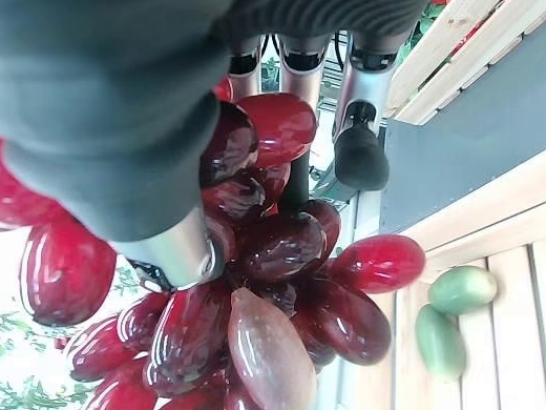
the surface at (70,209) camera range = 5.9cm.
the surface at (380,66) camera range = 11.5cm.
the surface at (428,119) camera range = 67.7cm.
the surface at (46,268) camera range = 7.7cm.
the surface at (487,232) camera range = 35.3cm.
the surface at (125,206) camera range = 5.9cm.
